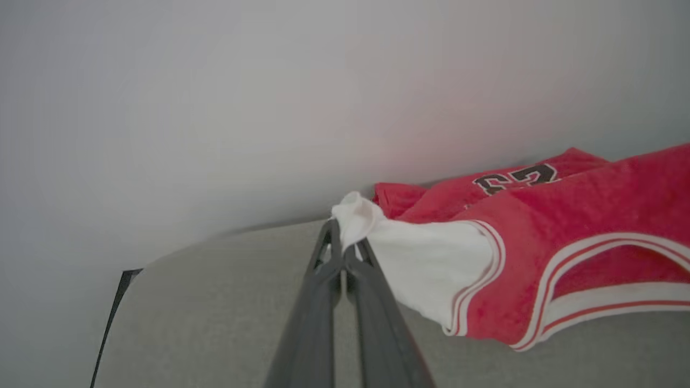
Pixel (63, 280) has a depth from the camera of 19.3 inches.
The depth of pixel (260, 256) is 11.8 inches.
Along the camera's viewing axis, pixel (65, 281) is 19.4 inches out.
Pixel (57, 281) lies at roughly 18.8 inches from the camera.
